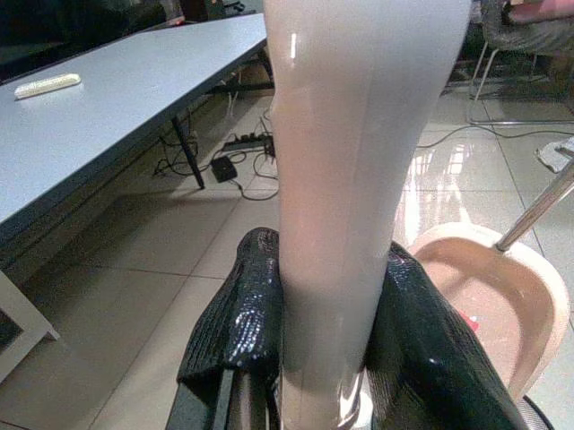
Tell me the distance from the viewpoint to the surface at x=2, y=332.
approximately 0.966m

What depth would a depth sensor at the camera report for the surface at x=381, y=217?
approximately 0.061m

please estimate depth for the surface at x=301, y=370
approximately 0.079m

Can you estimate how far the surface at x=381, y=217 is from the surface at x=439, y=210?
approximately 1.222m

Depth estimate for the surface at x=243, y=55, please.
approximately 0.725m

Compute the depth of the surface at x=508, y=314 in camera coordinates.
approximately 0.535m

